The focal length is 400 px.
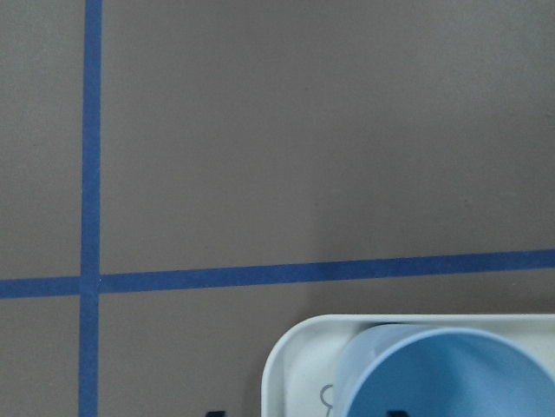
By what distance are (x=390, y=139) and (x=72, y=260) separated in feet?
0.605

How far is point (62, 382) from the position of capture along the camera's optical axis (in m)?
0.206

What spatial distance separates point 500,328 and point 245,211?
0.144 meters

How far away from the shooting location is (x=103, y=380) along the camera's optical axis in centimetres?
20.6

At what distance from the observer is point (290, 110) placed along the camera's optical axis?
22.6 cm

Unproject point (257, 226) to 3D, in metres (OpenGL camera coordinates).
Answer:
(-0.011, -0.008, -0.217)

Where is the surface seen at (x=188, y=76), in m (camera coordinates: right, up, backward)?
(-0.051, 0.076, -0.229)

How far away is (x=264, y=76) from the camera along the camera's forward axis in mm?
229

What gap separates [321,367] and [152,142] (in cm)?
15.0

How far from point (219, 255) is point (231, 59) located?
0.112m

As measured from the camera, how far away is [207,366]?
20.7cm

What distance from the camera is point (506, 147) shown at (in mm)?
223

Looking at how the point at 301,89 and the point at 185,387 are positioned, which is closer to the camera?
the point at 185,387

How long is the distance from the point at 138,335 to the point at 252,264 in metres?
0.069

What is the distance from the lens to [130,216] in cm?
21.8

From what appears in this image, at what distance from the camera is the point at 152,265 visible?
214 millimetres

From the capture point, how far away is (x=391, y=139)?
224 mm

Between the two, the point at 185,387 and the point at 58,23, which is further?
the point at 58,23

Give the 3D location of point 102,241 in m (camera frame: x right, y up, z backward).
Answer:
(-0.094, -0.017, -0.216)

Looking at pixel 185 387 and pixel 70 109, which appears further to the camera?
pixel 70 109

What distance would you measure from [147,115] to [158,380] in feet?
0.464
